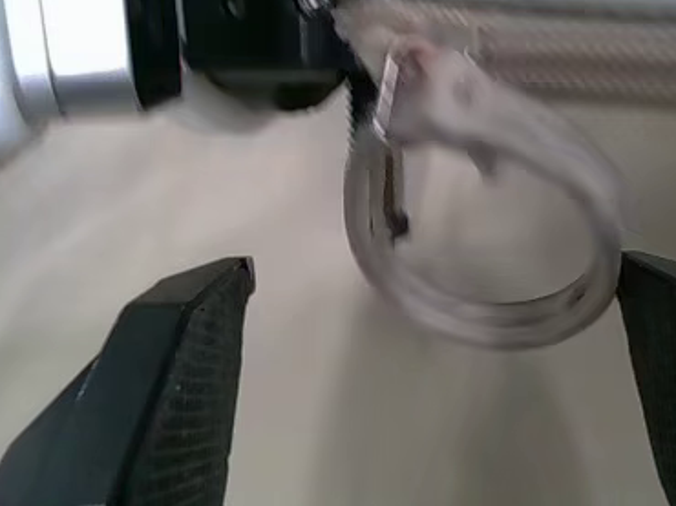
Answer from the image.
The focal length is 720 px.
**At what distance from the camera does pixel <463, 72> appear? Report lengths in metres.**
Roughly 0.079 meters.

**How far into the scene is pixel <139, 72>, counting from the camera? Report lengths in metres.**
Roughly 0.091 meters.

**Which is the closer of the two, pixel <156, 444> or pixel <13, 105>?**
Pixel <156, 444>.

